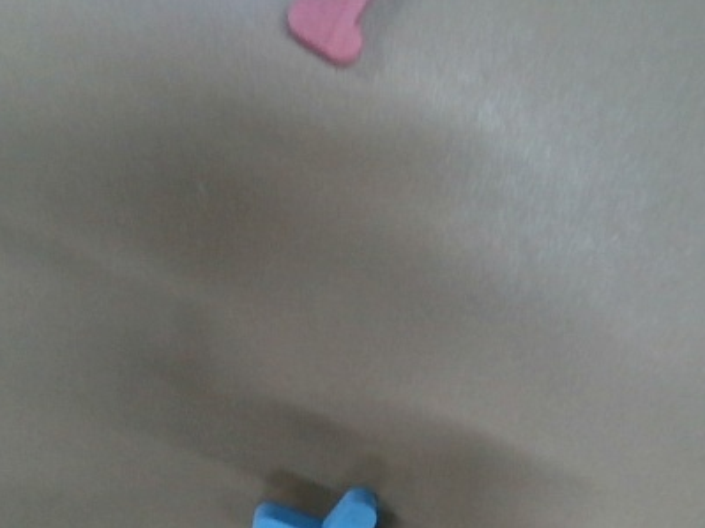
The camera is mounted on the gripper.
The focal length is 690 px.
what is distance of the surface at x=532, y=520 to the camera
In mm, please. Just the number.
172
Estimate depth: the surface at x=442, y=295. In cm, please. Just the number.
16.4
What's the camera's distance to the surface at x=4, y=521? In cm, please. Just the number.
17.3
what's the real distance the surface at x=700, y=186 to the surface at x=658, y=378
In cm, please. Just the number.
4.7
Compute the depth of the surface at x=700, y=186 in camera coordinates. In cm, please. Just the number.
15.9
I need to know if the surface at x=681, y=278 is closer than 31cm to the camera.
yes
